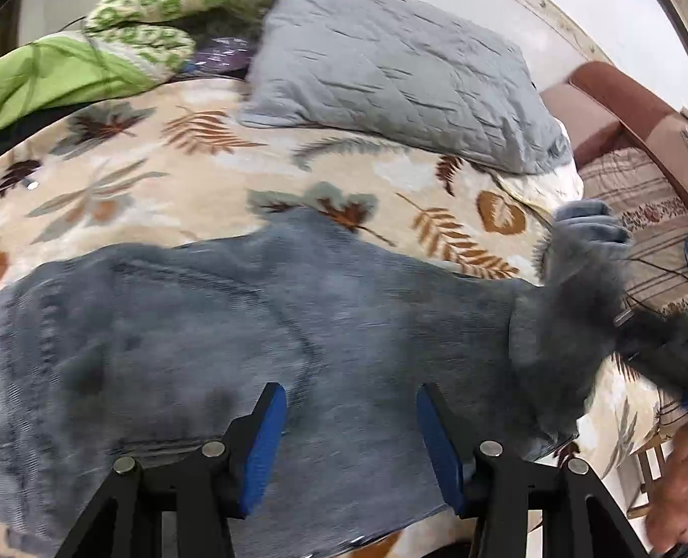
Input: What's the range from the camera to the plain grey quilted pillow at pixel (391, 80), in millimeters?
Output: 410 mm
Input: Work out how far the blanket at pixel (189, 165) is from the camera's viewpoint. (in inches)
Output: 12.1 in
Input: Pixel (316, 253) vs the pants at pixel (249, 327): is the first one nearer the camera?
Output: No
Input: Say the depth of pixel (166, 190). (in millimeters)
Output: 269 mm
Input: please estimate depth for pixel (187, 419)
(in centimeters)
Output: 12.9 cm
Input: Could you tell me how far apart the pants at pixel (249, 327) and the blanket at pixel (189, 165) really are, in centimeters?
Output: 23.7 cm
